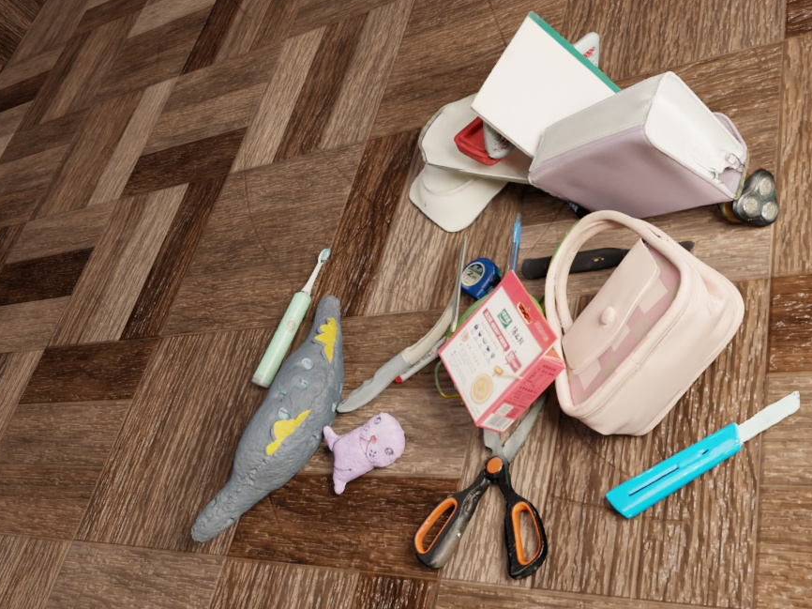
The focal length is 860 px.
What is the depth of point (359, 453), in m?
1.008
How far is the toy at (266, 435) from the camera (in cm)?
109.2
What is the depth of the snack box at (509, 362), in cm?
89.1
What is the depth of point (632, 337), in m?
0.844
